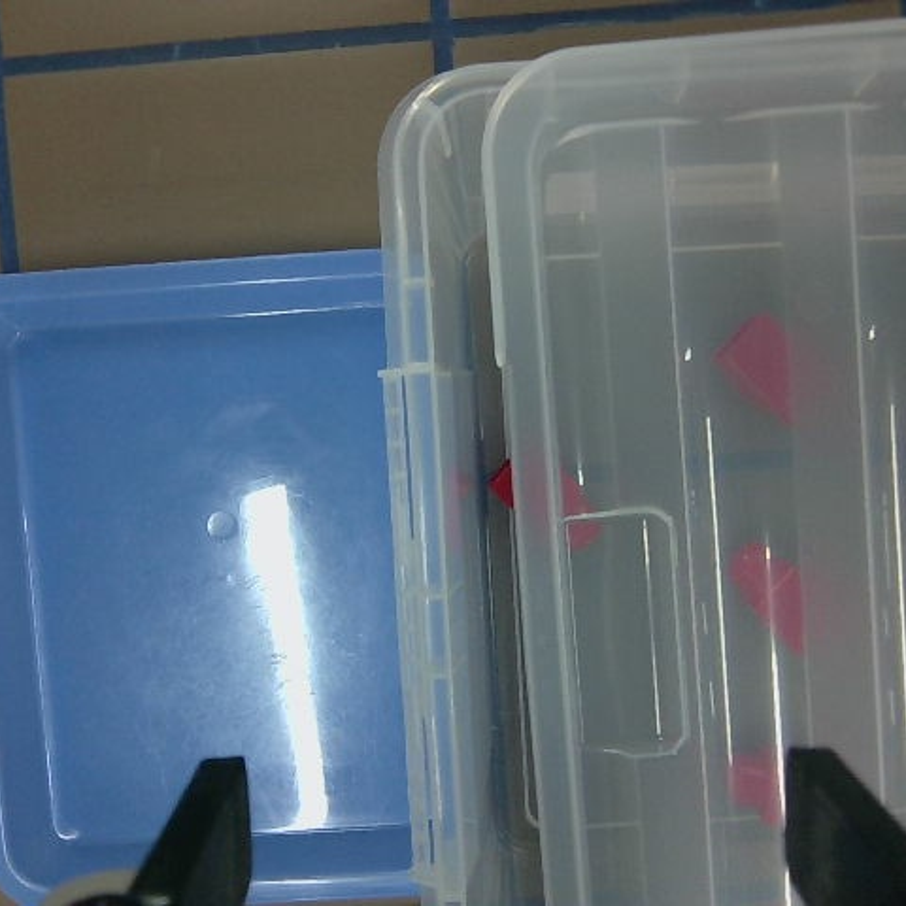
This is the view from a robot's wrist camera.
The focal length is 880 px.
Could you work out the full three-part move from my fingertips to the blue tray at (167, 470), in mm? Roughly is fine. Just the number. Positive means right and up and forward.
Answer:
(-163, 14, 313)
